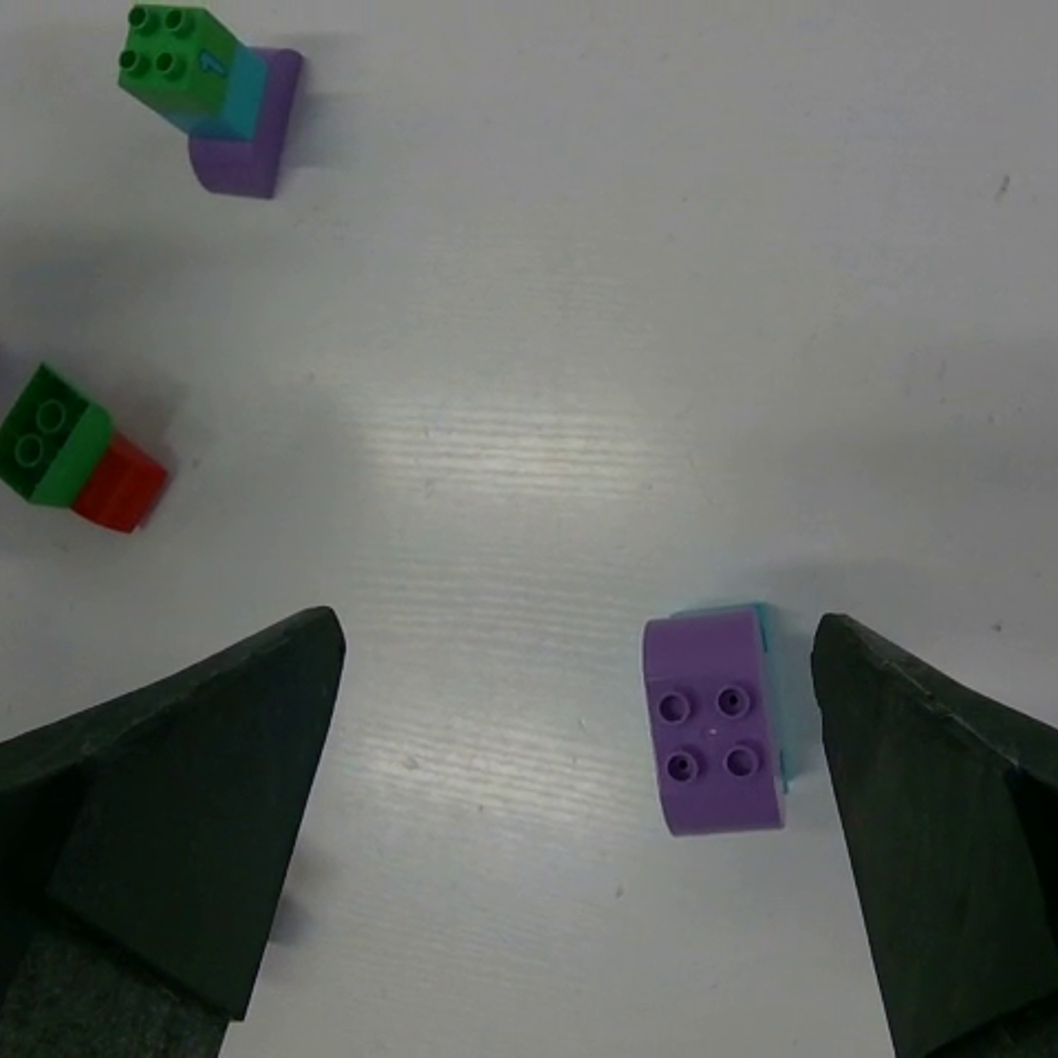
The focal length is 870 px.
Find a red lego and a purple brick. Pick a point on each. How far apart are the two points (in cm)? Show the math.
Red lego: pixel (124, 486), depth ≈ 35.1 cm
Purple brick: pixel (706, 660), depth ≈ 23.6 cm
Difference across the image ≈ 23.0 cm
Depth difference = 35.1 - 23.6 = 11.5 cm
Total distance = sqrt(difference across the image^2 + depth difference^2) = sqrt(23.0^2 + 11.5^2) = 25.7 cm
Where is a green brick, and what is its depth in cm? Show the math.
Pixel: (49, 441)
Opposite edges: (18, 491), (82, 394)
Apparent size = sqrt((82 - 18)^2 + (491 - 394)^2) = 116 px
True size ≈ 4.6 cm
Depth = focal length * true size / apparent size = 870 * 4.6 / 116 = 34.5 cm
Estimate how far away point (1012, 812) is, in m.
0.076
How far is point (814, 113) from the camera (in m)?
0.310
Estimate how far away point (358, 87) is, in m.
0.355
